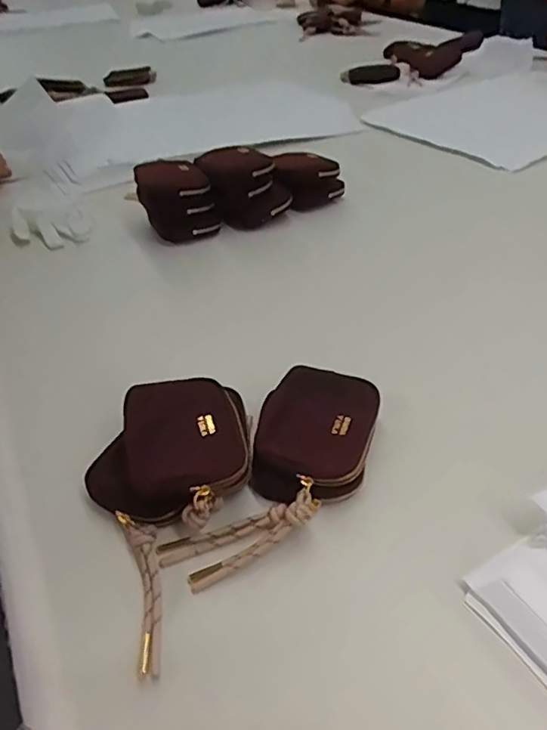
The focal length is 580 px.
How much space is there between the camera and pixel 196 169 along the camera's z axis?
763mm

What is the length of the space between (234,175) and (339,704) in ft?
2.01

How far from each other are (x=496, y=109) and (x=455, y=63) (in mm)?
319

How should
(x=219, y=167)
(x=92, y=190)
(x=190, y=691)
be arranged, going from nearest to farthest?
(x=190, y=691) < (x=219, y=167) < (x=92, y=190)

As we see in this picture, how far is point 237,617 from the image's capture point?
38.1cm

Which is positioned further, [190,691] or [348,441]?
[348,441]

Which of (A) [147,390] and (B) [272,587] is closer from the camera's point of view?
(B) [272,587]

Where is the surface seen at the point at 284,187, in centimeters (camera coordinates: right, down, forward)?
(1.5, -24.1, 78.8)

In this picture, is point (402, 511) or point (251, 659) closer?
point (251, 659)

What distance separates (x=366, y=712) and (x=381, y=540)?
11.1 cm

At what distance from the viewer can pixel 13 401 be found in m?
0.64

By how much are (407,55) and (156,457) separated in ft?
4.47

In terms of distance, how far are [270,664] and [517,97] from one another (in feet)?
3.77

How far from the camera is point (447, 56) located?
1.39 metres

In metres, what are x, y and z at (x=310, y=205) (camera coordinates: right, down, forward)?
(0.051, -0.223, 0.814)

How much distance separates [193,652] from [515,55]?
4.964 feet

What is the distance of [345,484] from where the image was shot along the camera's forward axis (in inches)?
17.05

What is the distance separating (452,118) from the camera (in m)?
1.15

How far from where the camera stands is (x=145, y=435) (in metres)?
0.45

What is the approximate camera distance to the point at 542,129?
3.753 ft

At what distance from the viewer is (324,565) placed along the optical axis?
0.40 metres

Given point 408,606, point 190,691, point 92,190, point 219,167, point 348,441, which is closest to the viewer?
point 190,691

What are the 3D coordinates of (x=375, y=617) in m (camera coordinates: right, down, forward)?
(0.070, 0.173, 0.398)
